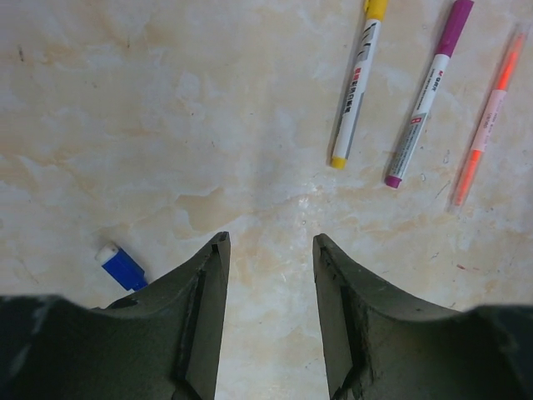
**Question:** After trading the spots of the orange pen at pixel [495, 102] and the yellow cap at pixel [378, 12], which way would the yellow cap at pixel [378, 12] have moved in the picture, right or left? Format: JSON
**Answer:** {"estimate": "right"}

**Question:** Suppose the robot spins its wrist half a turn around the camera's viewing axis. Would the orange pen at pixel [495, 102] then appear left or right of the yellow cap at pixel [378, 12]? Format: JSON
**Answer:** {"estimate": "left"}

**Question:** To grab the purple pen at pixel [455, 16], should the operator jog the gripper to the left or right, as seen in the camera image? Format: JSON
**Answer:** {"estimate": "right"}

